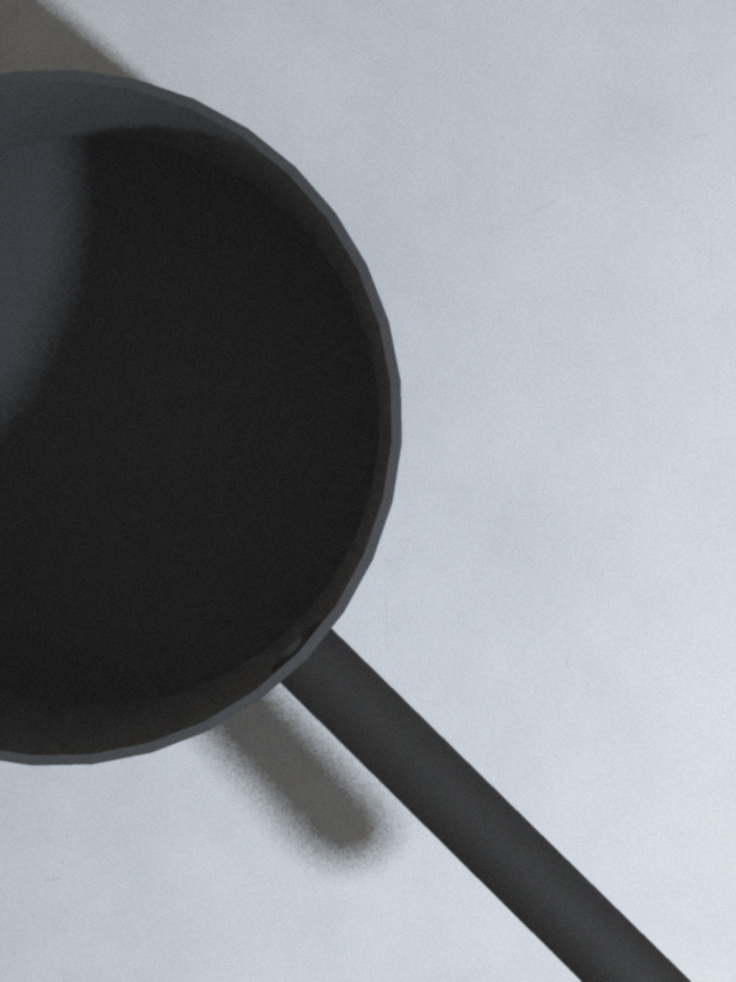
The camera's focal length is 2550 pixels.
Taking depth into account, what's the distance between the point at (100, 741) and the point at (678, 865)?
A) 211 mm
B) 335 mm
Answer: A) 211 mm
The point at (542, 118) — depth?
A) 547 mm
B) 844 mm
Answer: B) 844 mm
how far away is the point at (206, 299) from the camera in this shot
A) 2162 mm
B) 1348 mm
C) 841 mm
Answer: C) 841 mm
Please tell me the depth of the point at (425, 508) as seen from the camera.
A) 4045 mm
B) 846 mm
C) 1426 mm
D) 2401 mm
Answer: B) 846 mm
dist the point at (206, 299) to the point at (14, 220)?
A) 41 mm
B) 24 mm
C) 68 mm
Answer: C) 68 mm
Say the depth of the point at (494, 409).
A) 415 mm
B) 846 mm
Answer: B) 846 mm
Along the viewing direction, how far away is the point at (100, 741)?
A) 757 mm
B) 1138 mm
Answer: A) 757 mm
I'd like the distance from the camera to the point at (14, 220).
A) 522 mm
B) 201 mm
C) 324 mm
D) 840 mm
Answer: D) 840 mm
